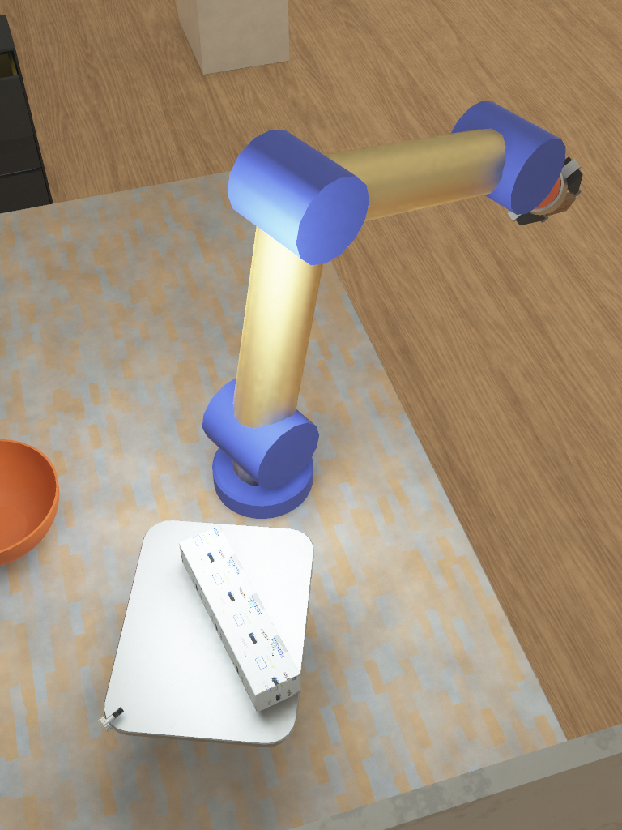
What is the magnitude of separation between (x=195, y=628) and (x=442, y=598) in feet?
1.03

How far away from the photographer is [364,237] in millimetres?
2940

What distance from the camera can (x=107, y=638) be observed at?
3.703ft

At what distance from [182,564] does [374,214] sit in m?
0.42

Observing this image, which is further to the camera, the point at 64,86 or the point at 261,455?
the point at 64,86

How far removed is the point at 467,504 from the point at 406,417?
1.01 m

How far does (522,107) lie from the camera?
3392mm

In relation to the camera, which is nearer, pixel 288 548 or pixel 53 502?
pixel 288 548

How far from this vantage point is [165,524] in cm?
108.6

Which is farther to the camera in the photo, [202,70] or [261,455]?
[202,70]

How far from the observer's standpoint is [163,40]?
3.69m

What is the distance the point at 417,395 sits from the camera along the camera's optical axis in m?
2.53

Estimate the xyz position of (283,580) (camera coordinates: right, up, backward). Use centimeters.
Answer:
(-2.8, -17.3, -103.9)

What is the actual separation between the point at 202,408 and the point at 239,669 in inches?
19.05

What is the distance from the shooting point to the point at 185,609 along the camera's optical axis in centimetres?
101.7

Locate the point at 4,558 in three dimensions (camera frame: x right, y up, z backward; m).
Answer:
(-0.349, -0.164, -1.132)

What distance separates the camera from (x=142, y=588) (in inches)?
40.70
